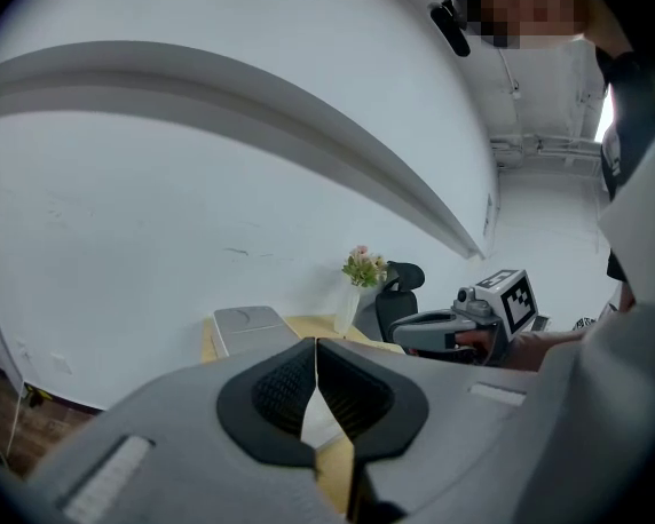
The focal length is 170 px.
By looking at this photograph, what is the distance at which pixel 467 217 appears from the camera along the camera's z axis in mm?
1365

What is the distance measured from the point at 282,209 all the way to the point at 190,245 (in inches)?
13.21

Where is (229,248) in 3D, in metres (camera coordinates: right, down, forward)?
(-0.328, -0.043, 0.526)

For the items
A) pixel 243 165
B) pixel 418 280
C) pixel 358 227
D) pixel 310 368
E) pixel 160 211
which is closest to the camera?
pixel 310 368

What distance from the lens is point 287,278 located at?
2.214ft

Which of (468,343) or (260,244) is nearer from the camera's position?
(468,343)

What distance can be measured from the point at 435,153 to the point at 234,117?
1.038 meters

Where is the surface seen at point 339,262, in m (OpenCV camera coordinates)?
(0.057, 0.003, 0.806)

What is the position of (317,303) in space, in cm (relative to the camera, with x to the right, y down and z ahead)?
(-4.4, 19.4, 78.8)

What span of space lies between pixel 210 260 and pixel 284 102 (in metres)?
0.587

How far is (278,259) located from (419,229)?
1.033 m

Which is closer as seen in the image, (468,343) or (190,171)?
(468,343)

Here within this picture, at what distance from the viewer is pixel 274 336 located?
44.1 cm

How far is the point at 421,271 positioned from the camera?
1.084 m

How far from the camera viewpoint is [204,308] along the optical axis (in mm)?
512

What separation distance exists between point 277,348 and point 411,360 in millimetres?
72

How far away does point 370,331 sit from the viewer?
107.4cm

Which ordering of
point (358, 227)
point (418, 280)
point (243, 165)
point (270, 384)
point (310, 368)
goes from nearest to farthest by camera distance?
1. point (270, 384)
2. point (310, 368)
3. point (243, 165)
4. point (358, 227)
5. point (418, 280)

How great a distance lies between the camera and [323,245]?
0.736 metres

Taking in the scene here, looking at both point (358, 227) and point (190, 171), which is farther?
point (358, 227)

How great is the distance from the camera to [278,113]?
495mm

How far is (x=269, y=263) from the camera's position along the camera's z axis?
0.618m

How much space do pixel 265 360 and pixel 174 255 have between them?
22.54 inches
